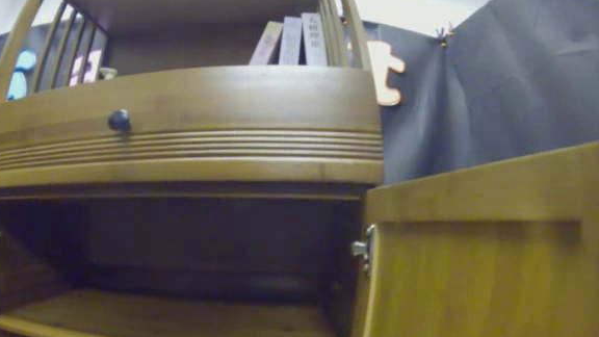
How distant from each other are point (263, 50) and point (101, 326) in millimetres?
612

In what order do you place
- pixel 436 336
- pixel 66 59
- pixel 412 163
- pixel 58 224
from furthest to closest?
pixel 412 163
pixel 66 59
pixel 58 224
pixel 436 336

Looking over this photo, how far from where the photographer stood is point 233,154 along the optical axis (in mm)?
324

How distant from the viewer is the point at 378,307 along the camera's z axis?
280 millimetres

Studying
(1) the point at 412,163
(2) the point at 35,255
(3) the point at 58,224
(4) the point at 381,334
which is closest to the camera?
(4) the point at 381,334

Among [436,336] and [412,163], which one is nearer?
[436,336]

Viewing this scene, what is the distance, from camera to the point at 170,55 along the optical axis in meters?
0.749

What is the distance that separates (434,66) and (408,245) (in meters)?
1.086

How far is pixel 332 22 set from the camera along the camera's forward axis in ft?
1.861

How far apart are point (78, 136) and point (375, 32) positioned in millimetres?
1110

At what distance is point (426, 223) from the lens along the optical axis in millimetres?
230

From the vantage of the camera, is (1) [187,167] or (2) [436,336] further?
(1) [187,167]

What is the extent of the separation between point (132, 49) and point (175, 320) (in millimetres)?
753

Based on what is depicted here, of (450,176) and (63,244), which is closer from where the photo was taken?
(450,176)

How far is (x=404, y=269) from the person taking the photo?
0.821ft

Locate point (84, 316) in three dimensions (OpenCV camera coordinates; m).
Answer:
(-0.299, 0.230, 0.352)

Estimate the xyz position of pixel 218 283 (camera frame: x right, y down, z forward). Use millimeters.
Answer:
(-139, 229, 540)

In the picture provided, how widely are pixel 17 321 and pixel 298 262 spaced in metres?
0.475

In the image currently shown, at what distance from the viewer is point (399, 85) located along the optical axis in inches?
41.80

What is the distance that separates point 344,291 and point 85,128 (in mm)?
391

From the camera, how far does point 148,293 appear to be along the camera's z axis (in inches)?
19.61

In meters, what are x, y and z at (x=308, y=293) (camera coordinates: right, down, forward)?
(0.023, 0.248, 0.552)

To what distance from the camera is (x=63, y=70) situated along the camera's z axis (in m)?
0.595
